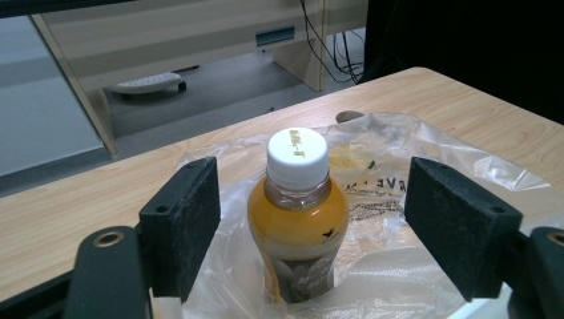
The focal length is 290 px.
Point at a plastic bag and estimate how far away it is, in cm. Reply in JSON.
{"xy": [393, 282], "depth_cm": 15.2}
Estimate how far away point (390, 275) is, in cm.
15.3
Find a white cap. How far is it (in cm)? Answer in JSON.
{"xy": [297, 153], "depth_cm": 13.4}
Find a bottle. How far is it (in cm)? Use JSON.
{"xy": [298, 206], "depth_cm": 14.4}
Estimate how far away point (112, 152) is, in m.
1.341
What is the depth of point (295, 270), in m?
0.159
